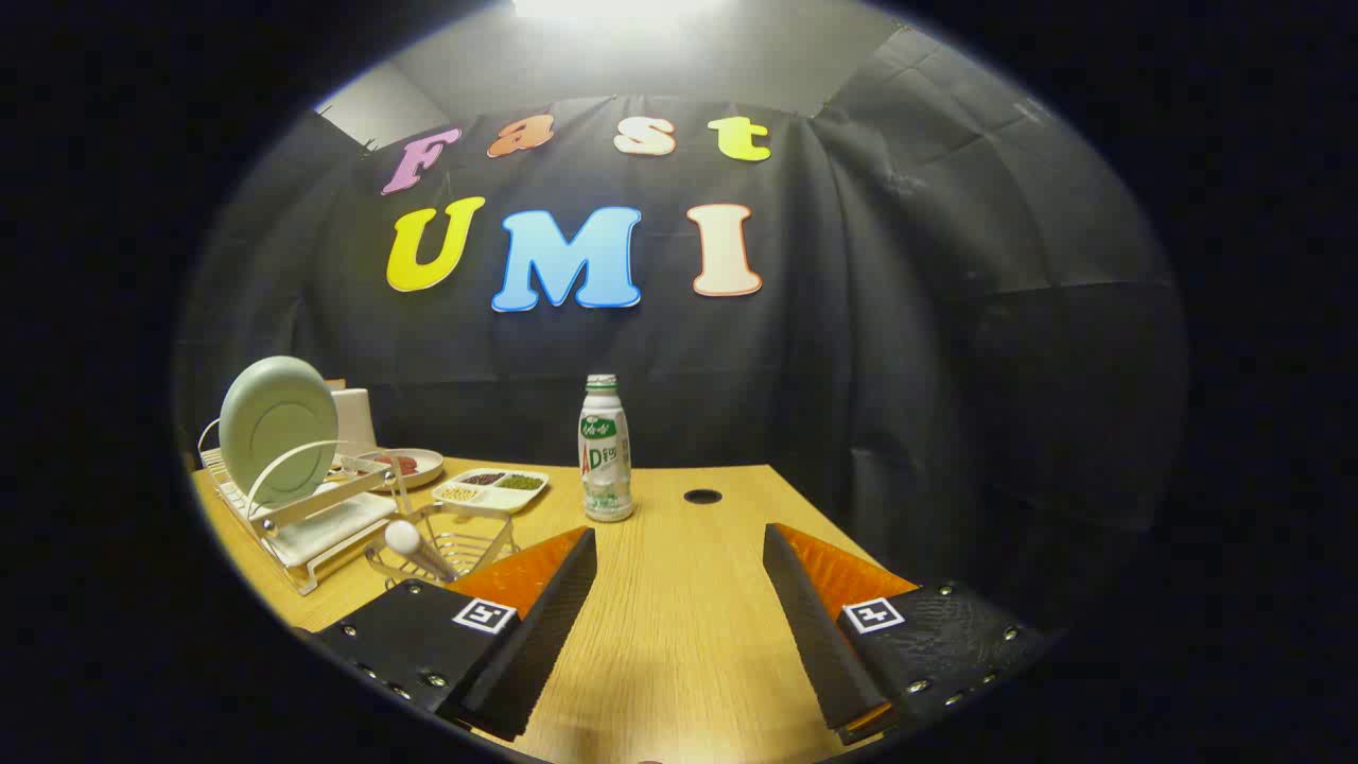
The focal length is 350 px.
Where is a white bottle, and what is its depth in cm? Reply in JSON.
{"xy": [606, 451], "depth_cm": 38.0}
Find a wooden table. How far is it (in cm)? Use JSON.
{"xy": [680, 636], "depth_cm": 15.6}
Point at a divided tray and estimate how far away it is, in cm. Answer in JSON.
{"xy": [494, 491], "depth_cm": 39.3}
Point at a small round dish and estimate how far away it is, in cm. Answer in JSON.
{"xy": [408, 465], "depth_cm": 43.8}
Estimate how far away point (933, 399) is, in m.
0.522
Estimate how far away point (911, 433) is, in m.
0.567
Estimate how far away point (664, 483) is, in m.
0.511
